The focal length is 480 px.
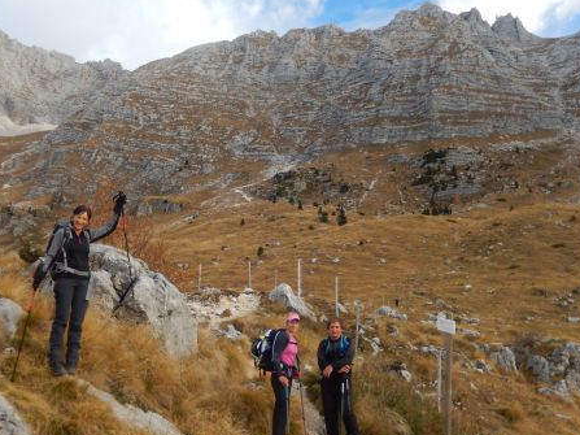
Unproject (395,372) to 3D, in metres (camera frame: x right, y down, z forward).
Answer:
(3.02, 4.44, 14.22)

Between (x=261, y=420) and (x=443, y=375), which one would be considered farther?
(x=443, y=375)

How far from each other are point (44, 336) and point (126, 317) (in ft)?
6.86

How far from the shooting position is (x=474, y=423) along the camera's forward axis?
11.5 metres

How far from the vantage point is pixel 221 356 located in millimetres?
10388

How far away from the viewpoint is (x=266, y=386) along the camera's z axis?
9822mm

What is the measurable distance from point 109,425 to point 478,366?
48.7 ft

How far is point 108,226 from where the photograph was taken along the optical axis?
7.86 meters

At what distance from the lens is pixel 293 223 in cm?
6273

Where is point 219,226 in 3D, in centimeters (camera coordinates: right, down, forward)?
(-949, 122, 6538)

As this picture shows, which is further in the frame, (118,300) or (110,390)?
(118,300)

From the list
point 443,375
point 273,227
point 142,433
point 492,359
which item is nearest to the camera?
point 142,433

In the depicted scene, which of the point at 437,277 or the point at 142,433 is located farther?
the point at 437,277

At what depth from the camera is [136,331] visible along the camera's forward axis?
8.72 m

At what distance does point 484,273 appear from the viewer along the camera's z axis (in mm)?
37865

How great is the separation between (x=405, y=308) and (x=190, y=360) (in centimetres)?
2032

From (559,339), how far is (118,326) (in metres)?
17.7

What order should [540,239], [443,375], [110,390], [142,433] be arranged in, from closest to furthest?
[142,433], [110,390], [443,375], [540,239]

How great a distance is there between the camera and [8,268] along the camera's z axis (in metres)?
11.4

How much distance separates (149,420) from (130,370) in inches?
53.5

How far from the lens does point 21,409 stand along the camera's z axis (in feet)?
17.9

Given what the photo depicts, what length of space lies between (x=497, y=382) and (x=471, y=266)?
24.9 meters

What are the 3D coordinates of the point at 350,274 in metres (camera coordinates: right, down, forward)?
(4.89, 4.57, 39.20)
